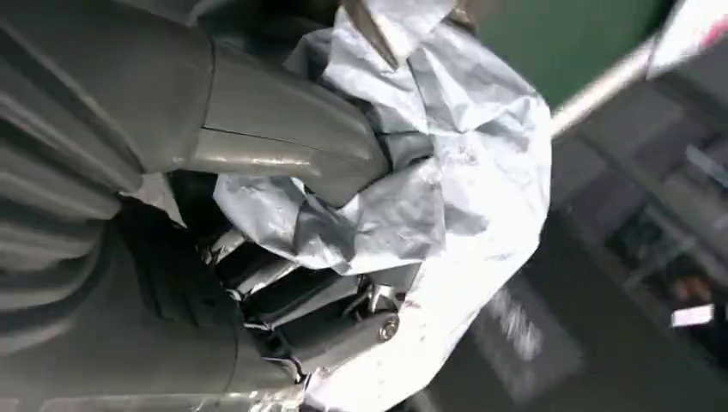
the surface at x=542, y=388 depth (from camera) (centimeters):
24.2
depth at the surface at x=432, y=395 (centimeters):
25.7
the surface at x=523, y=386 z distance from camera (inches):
9.5
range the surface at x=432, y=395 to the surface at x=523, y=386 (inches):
2.4
